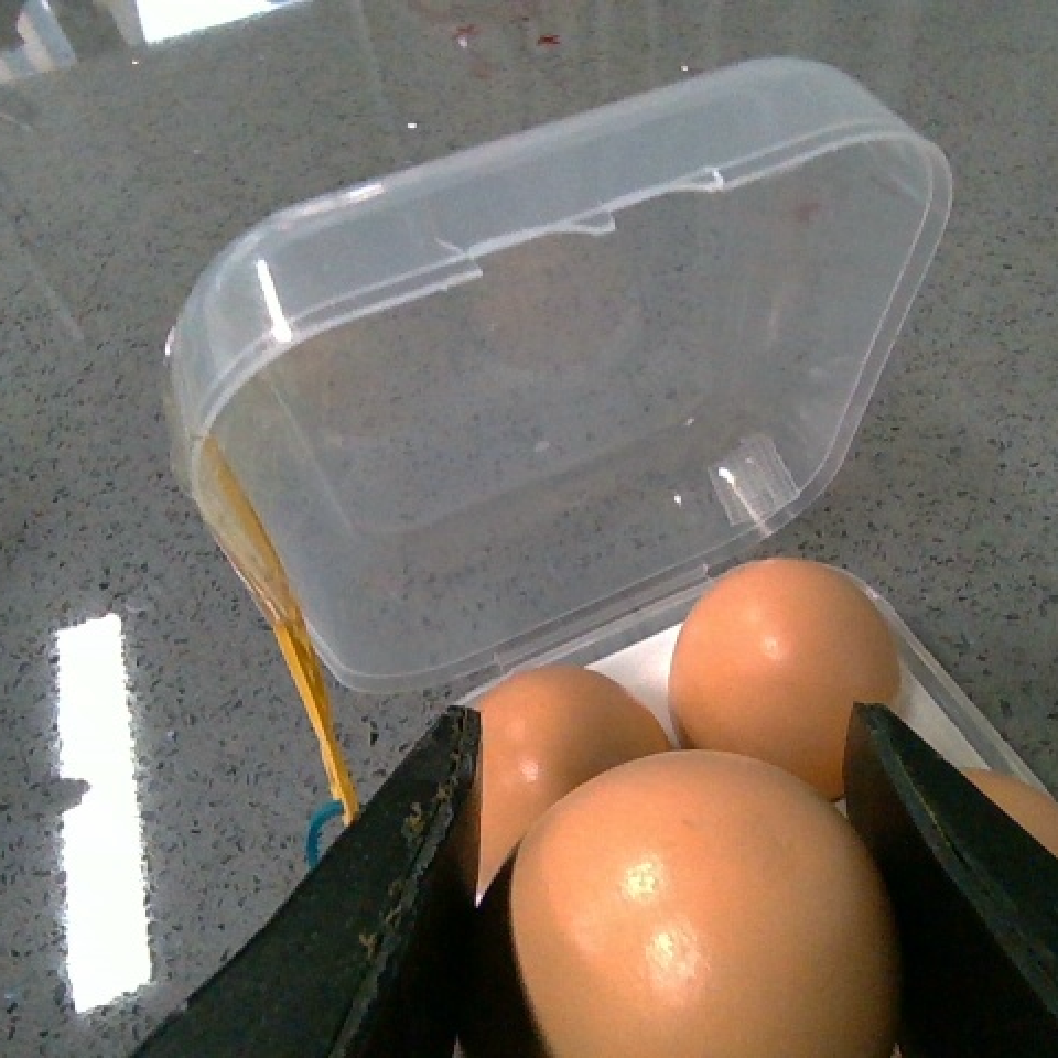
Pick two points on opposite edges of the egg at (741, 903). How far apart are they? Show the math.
Real size ~ 3.5 cm
Edges: (499, 903), (887, 903)
Size in pixels = 887 - 499 = 388 px
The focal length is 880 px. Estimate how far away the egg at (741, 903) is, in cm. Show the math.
Distance from the camera = focal length * real size / size in pixels = 880 * 3.5 / 388 = 7.9 cm
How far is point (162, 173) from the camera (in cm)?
41.5
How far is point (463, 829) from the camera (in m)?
0.09
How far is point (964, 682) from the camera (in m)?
0.20
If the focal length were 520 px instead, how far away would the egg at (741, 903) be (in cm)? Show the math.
Distance from the camera = focal length * real size / size in pixels = 520 * 3.5 / 388 = 4.7 cm
